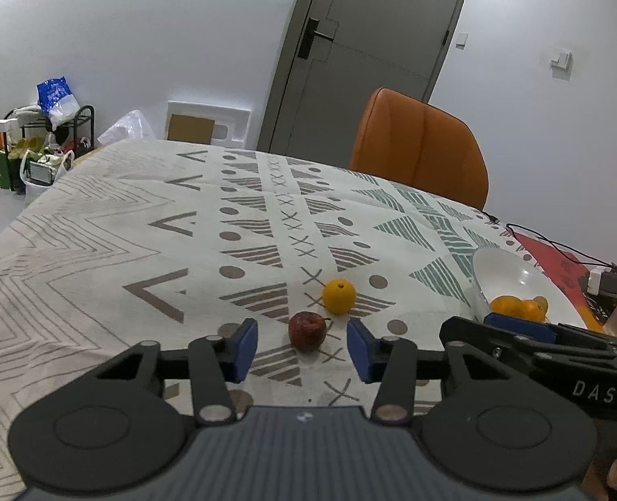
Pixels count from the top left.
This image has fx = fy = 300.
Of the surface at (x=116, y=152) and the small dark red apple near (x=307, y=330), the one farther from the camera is the surface at (x=116, y=152).
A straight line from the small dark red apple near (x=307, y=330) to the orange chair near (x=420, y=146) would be 74.5cm long.
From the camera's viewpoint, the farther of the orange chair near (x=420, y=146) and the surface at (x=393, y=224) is the orange chair near (x=420, y=146).
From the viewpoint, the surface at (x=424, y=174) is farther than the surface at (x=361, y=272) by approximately 53.7cm.
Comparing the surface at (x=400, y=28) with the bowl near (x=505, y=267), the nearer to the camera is the bowl near (x=505, y=267).
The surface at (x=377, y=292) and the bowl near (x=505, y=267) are 19.9cm apart.
